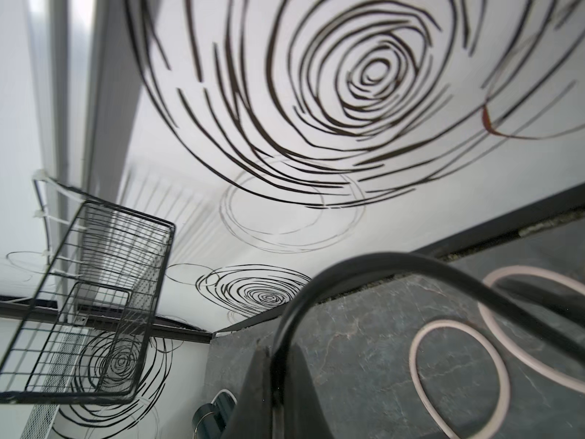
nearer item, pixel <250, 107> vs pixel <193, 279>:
Pixel <250, 107>
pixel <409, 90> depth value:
7.8 inches
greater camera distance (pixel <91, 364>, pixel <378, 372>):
Pixel <91, 364>
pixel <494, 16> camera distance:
6.4 inches
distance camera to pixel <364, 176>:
10.8 inches
